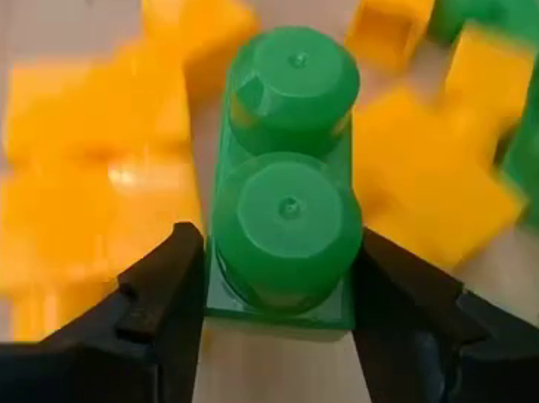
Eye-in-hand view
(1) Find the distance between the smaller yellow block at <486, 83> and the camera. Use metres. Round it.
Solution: 0.18 metres
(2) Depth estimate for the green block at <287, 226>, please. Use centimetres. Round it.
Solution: 8 centimetres
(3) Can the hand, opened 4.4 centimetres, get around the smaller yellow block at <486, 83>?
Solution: yes
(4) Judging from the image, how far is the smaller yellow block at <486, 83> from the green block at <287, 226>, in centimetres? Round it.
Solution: 15 centimetres
